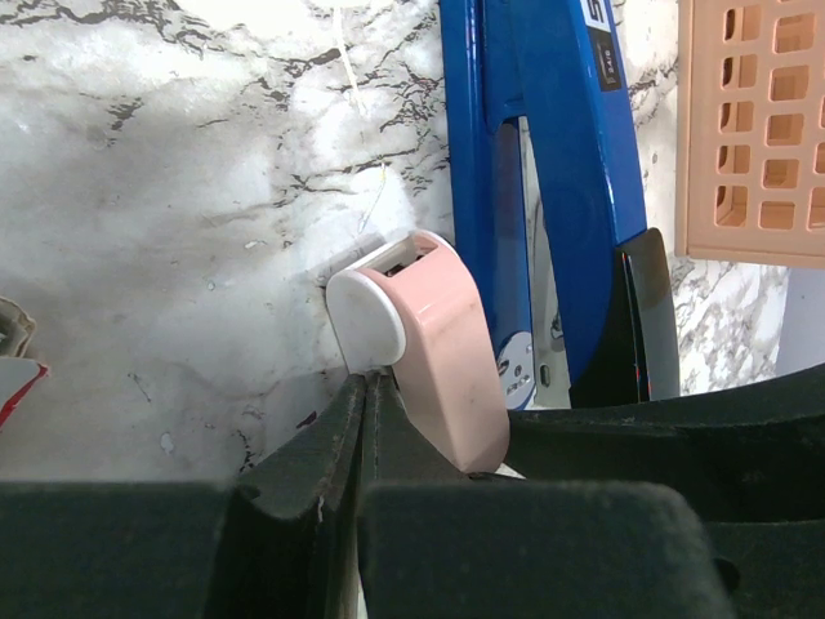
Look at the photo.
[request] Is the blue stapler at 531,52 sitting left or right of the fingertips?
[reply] right
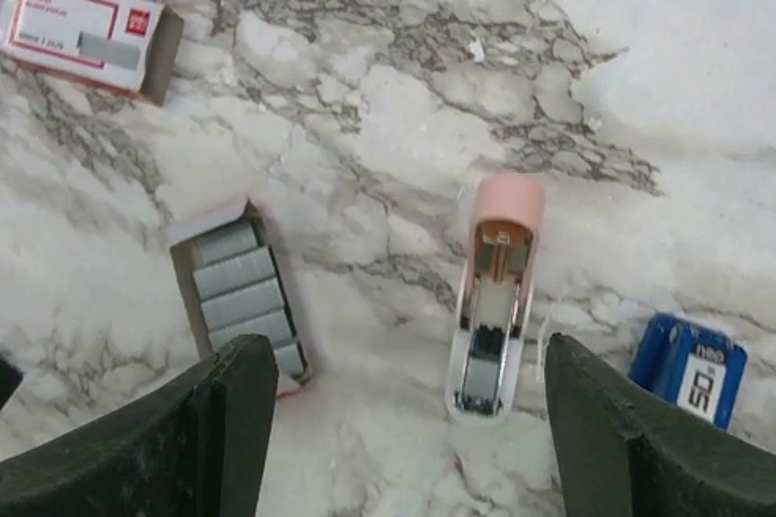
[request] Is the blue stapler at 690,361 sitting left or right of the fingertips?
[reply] right
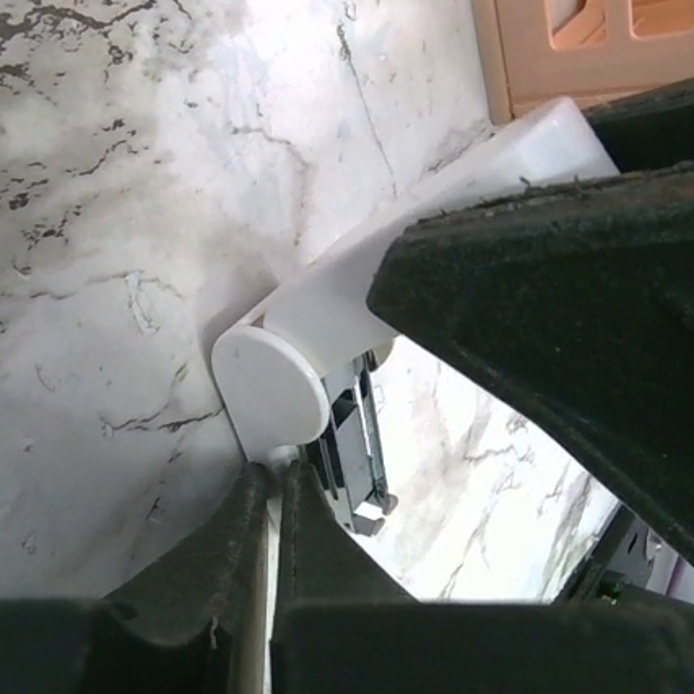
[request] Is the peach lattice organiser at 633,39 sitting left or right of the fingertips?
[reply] right
